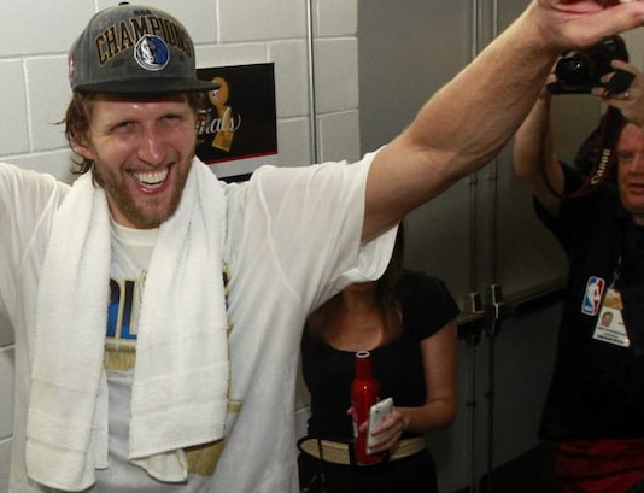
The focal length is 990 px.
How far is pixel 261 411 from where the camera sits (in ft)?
5.48

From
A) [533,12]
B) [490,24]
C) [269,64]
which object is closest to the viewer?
[533,12]

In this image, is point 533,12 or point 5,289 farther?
point 5,289

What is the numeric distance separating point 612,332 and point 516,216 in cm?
117

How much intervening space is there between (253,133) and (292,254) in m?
1.08

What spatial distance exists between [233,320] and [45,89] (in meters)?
0.85

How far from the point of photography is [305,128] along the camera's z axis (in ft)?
9.21

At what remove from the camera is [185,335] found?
62.7 inches

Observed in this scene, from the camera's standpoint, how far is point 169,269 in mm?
1619

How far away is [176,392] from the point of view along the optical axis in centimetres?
159

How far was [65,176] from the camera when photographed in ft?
7.43

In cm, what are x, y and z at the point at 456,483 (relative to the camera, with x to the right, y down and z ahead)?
(50, 89, 376)

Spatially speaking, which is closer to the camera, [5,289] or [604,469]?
[5,289]

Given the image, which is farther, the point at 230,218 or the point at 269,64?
the point at 269,64

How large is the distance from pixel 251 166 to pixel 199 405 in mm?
1167

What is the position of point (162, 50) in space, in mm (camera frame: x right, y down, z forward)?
(-263, -324, 1617)

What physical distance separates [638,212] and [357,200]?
1502 millimetres

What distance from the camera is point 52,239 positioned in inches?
64.2

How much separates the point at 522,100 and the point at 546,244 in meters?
2.87

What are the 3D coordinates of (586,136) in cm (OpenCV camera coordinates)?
(110, -46, 421)

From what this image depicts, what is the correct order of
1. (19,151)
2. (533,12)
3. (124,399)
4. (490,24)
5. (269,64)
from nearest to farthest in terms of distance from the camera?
(533,12) < (124,399) < (19,151) < (269,64) < (490,24)

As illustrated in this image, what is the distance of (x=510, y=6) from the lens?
3.69 m

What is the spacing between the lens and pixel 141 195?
1633 millimetres
